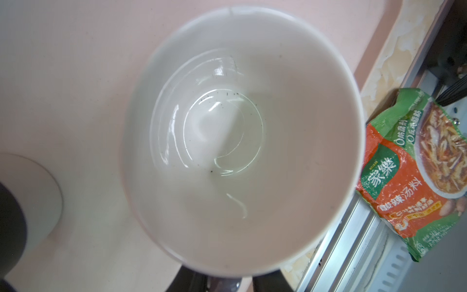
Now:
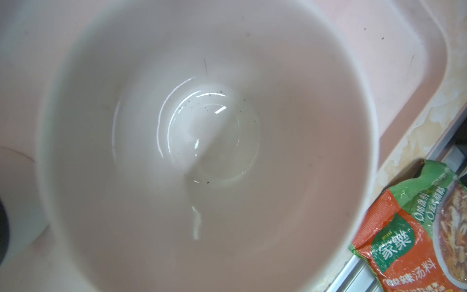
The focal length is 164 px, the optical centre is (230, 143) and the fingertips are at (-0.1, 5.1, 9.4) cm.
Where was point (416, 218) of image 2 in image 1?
[397, 143]
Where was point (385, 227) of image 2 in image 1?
[371, 158]
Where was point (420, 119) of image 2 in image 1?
[388, 50]
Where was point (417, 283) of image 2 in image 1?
[407, 201]
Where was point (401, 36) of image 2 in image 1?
out of view
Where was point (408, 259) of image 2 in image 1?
[395, 182]
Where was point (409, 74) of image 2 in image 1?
[371, 7]
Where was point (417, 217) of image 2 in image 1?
[399, 142]
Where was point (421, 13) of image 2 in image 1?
out of view
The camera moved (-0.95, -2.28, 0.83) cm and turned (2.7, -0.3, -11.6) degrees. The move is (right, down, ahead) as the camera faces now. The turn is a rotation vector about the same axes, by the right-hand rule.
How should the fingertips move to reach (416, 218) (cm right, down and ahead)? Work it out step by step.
Same point in image 1: (397, 143)
Lens distortion: small, but non-square pixels can throw off triangulation
Estimated depth: about 14.9 cm
Right of the camera: about 17.0 cm
Down from the camera: about 6.4 cm
Offset = (right, down, depth) - fingertips = (17.0, 6.4, 14.9) - (-0.1, 5.1, 9.4) = (17.1, 1.3, 5.5) cm
Between the fingers? no
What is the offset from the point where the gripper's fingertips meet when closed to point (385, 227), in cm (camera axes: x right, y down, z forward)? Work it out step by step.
Same point in image 1: (371, 158)
Lens distortion: small, but non-square pixels can throw off triangulation
Estimated depth: about 15.1 cm
Right of the camera: about 14.4 cm
Down from the camera: about 7.3 cm
Offset = (right, down, depth) - fingertips = (14.4, 7.3, 15.1) - (-0.1, 5.1, 9.4) = (14.5, 2.2, 5.7) cm
Between the fingers? no
